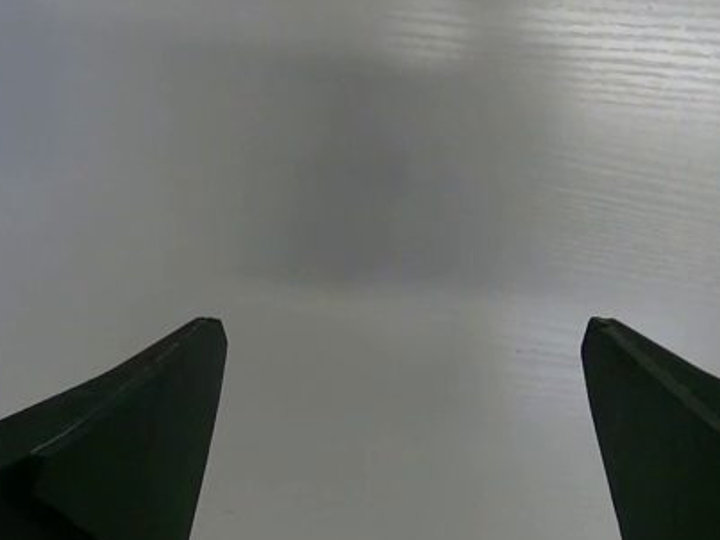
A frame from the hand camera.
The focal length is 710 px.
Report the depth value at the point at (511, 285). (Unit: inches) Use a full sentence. The point at (511, 285) sits 11.3 inches from the camera.
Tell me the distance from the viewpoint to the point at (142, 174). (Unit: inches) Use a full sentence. The range from the camera to the point at (142, 174) is 11.7 inches.
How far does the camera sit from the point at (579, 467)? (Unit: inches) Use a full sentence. The point at (579, 467) is at a depth of 12.3 inches.
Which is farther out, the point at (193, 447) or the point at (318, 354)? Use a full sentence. When the point at (193, 447) and the point at (318, 354) are compared by camera distance, the farther is the point at (318, 354).
